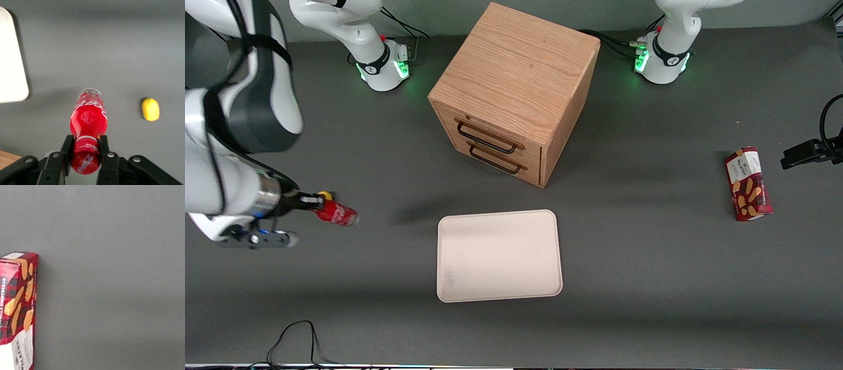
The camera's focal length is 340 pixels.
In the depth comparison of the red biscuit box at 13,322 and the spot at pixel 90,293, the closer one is the red biscuit box at 13,322.
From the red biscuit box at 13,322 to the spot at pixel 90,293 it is 14 centimeters.
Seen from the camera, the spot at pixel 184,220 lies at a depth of 52 centimeters.
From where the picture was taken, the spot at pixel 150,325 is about 55 centimeters away.
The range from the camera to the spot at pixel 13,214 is 52 centimeters.
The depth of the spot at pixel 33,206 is 52 centimeters.
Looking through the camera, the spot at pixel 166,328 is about 55 centimeters away.
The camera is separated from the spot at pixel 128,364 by 57 centimeters.
